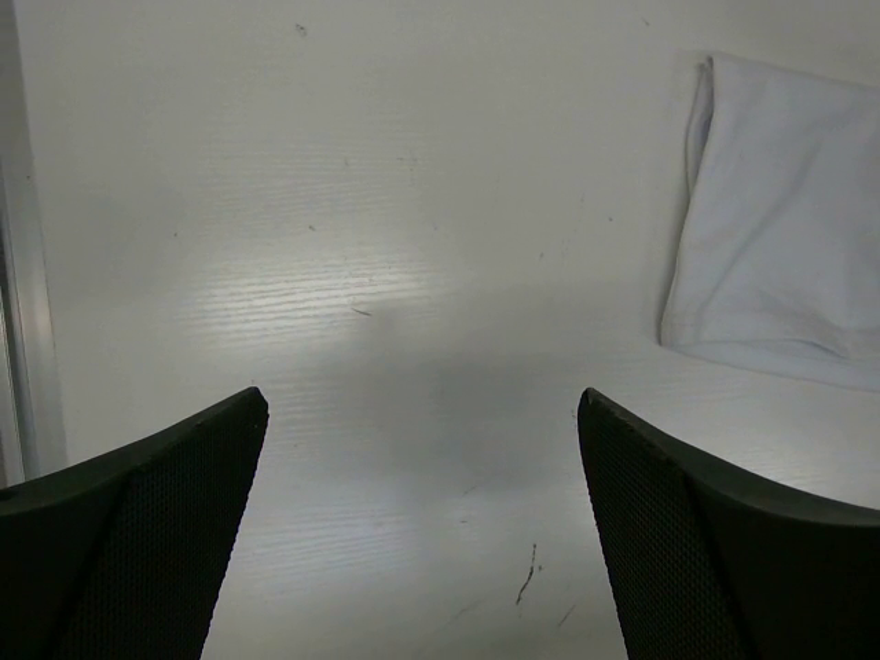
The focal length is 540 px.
Prompt: The gripper tips — how far from the fabric at (774, 294) in cm? No need to be exact. Answer in JSON.
Response: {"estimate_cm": 31}

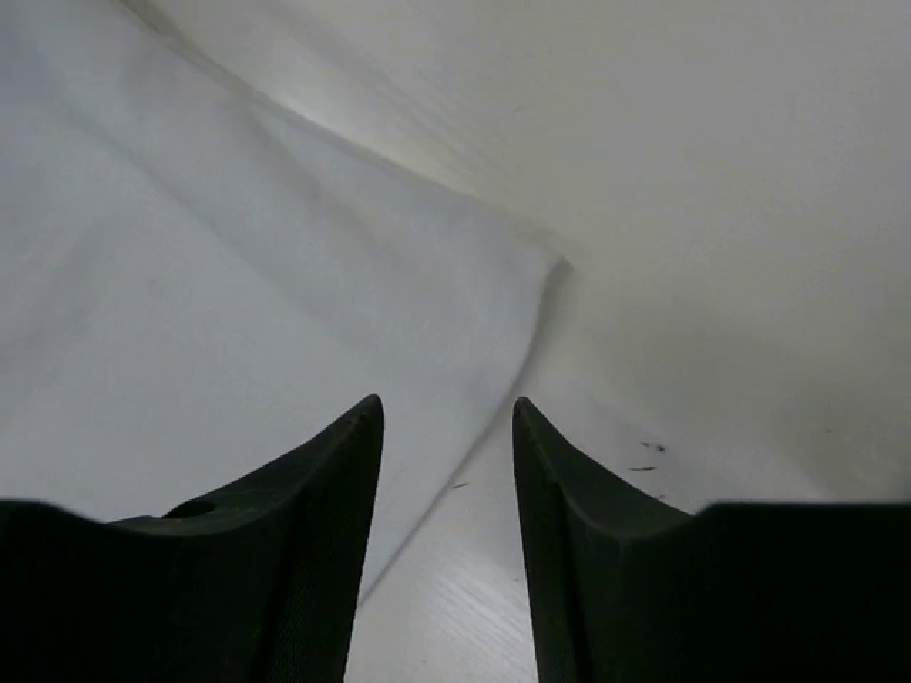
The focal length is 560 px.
Prompt: The gripper tips — how far from the fabric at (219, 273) in cm? No need to be exact. Answer in JSON.
Response: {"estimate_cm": 16}

